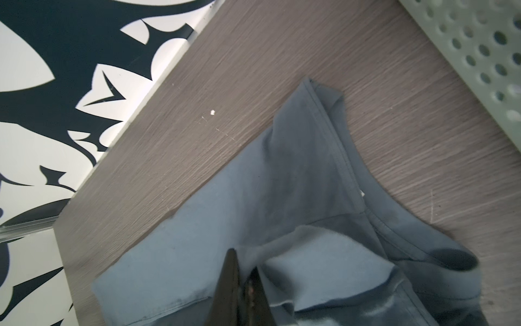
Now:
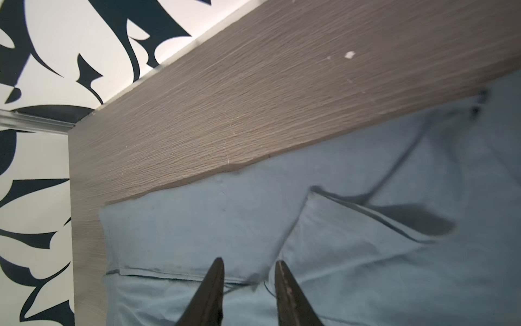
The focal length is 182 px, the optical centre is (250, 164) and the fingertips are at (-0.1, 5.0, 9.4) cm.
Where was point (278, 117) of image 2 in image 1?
[187, 166]
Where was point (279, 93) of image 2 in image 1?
[183, 149]
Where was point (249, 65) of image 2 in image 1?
[161, 134]
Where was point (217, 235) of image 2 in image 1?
[176, 269]
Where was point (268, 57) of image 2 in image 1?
[170, 126]
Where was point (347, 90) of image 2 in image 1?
[218, 136]
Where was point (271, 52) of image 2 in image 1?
[171, 122]
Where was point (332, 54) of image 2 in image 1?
[203, 114]
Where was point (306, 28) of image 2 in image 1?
[185, 101]
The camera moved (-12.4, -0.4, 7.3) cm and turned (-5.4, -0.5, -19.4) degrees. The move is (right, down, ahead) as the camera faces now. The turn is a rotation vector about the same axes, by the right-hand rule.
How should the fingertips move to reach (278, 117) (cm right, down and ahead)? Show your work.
Match in image 1: (187, 166)
Lens distortion: small
Corrected for the turn = (187, 166) rotated by (5.4, 0.5, 19.4) degrees = (194, 128)
Shift in x = 194 - 278 = -84 px
Pixels from centre = 194 - 250 = -56 px
Depth = (focal length × move right - pixels from centre × move ahead) / shift = (182 × (-12.4) - (-56) × 7.3) / (-84) = (-2256.8 - (-408.8)) / (-84) = -1848 / (-84) = 22.0 cm
Right of the camera ≈ 3.4 cm
Down from the camera ≈ -5.4 cm
From the fingertips = (right, down, depth) - fingertips = (3.4, -5.4, 22.0) - (-0.1, 5.0, 9.4) = (3.5, -10.4, 12.6) cm
Is that point where the fingertips would close? no
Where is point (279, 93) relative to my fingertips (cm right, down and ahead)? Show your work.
Match in image 1: (183, 149)
Lens distortion: small
Corrected for the turn = (183, 149) rotated by (5.4, 0.5, 19.4) degrees = (195, 110)
Shift in x = 195 - 279 = -84 px
Pixels from centre = 195 - 250 = -55 px
Depth = (focal length × move right - pixels from centre × move ahead) / shift = (182 × (-12.4) - (-55) × 7.3) / (-84) = (-2256.8 - (-401.5)) / (-84) = -1855.3 / (-84) = 22.1 cm
Right of the camera ≈ 3.5 cm
Down from the camera ≈ -8.1 cm
From the fingertips = (right, down, depth) - fingertips = (3.5, -8.1, 22.1) - (-0.1, 5.0, 9.4) = (3.6, -13.1, 12.7) cm
Is that point where the fingertips would close? no
